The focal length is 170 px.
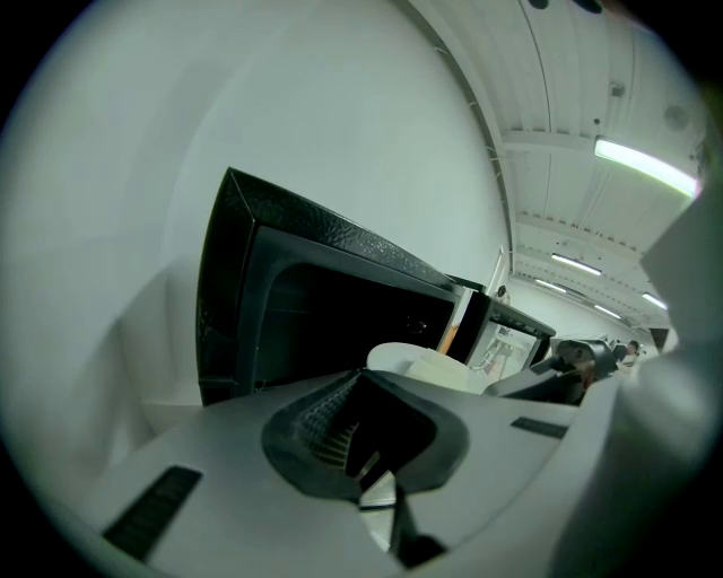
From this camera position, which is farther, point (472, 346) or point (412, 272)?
point (472, 346)

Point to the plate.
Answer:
(406, 362)

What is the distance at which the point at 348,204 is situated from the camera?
22.88 inches

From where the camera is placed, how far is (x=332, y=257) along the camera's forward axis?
0.096 meters

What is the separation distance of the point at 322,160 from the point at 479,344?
2.147 feet

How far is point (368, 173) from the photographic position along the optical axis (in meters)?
0.584

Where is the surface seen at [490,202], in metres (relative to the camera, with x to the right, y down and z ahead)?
(1.490, -0.992, 1.571)

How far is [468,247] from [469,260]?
170 mm

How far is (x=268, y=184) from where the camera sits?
0.202 feet

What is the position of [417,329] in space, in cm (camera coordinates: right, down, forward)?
(11.1, 8.2, 32.6)

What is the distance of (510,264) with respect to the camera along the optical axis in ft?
11.942

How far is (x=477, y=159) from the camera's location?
1.120 m

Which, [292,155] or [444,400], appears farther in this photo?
[292,155]

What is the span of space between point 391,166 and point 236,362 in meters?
0.817

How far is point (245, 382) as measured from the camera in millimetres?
81

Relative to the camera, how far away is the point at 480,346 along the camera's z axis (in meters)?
0.287

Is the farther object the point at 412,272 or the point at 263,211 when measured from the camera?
the point at 412,272

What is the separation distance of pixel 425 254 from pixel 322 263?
1.014 metres
